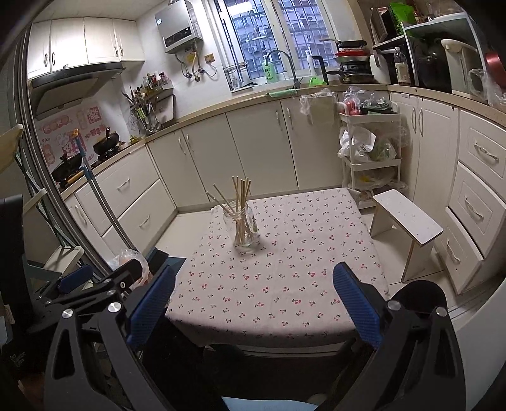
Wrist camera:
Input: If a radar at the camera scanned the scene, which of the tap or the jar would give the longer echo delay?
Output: the tap
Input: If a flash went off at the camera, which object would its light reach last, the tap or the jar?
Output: the tap
